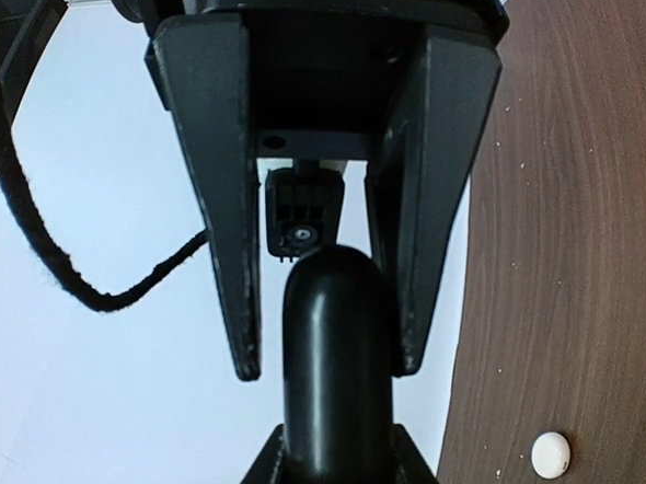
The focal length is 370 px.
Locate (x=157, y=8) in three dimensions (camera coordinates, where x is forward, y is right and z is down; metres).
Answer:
(0.077, -0.044, -0.061)

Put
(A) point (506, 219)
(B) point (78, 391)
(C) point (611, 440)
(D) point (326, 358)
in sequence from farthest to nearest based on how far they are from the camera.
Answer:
(B) point (78, 391) → (A) point (506, 219) → (C) point (611, 440) → (D) point (326, 358)

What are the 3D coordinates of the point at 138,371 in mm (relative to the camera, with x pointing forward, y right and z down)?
(549, -316, 218)

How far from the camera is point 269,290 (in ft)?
1.93

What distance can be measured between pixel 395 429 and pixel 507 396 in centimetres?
42.1

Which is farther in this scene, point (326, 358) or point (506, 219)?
point (506, 219)

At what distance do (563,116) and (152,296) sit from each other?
2.158ft

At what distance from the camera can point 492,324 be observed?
475 mm

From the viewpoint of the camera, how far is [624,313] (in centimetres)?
24.7

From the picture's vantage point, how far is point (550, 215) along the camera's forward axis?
0.38 meters

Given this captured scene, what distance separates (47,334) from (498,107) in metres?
0.88

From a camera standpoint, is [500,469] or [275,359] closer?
[500,469]

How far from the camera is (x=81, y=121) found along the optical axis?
59.4 centimetres

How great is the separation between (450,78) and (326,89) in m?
0.04

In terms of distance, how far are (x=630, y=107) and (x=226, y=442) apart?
2.355ft

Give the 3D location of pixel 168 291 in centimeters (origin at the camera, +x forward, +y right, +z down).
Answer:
(57.5, -25.9, 8.2)

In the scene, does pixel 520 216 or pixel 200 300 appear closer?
pixel 520 216

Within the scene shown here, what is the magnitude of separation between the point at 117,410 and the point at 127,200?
369mm

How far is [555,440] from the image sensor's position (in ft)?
0.91

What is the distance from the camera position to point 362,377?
6.8cm

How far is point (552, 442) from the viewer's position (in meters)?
0.28

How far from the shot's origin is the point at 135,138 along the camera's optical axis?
1.979ft

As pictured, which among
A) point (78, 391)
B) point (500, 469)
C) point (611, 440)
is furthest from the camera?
point (78, 391)
